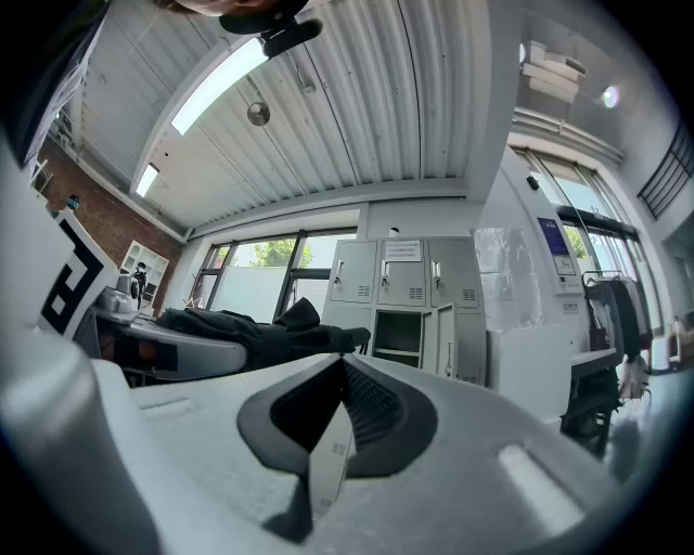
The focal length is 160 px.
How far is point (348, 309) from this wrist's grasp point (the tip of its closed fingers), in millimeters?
823

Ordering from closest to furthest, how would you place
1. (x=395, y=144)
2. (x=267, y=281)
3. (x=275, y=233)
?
(x=395, y=144) → (x=267, y=281) → (x=275, y=233)

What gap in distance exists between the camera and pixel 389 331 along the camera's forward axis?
1159mm

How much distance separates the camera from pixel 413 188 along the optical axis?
1.533 m

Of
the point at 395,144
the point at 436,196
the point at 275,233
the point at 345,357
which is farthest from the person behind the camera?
the point at 275,233

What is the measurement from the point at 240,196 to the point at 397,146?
7.414 feet

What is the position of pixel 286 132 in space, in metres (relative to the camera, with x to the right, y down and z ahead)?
(-0.594, -1.412, 1.267)

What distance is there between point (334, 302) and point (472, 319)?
756mm

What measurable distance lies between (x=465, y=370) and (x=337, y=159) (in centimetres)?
202.4

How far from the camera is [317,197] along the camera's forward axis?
1903mm

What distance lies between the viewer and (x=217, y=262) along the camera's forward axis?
9.262ft

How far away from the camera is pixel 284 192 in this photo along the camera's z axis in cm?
201.5

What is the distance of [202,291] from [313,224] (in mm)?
2705

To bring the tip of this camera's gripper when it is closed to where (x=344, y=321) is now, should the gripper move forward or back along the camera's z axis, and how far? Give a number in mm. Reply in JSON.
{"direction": "forward", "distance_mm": 789}

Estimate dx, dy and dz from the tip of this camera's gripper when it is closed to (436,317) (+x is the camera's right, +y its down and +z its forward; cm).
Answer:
(40.2, 13.2, 55.2)

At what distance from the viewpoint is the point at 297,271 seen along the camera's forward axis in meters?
1.985

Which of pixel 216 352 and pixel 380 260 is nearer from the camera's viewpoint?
pixel 216 352

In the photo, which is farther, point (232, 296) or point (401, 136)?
point (232, 296)

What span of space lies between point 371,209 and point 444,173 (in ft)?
2.933

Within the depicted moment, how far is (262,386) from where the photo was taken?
58 mm

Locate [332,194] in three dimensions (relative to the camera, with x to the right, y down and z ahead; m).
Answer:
(-0.173, -0.967, 1.844)

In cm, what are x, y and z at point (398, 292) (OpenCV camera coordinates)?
(28.4, 9.3, 87.3)

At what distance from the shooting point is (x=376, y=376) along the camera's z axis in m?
0.074

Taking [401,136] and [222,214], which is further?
[222,214]

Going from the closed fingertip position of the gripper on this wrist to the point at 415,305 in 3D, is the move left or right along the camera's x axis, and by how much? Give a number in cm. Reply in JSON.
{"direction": "right", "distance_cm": 37.1}

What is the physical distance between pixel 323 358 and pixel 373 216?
5.743 feet

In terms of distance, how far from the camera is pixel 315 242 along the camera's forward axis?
7.127ft
